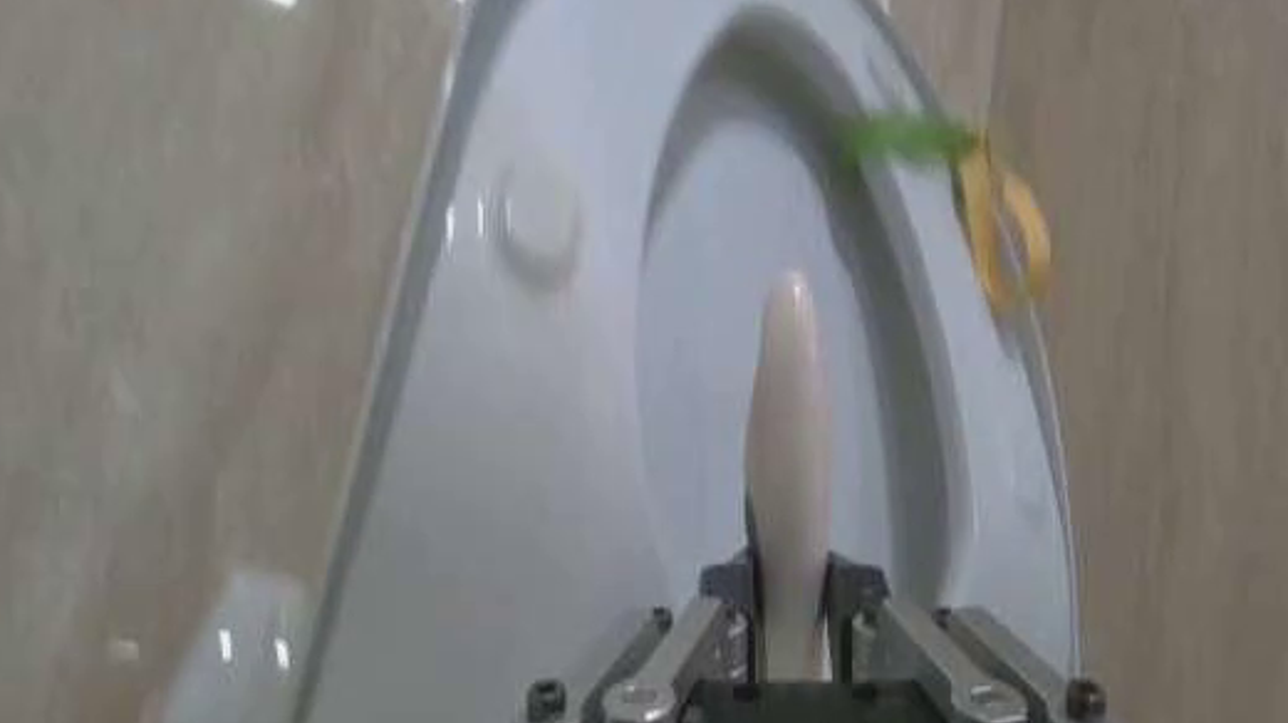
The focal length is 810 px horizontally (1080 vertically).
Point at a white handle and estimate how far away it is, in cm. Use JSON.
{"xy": [786, 451], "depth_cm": 19.0}
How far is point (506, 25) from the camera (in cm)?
32.8
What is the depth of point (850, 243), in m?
0.51
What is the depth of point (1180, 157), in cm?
82.1
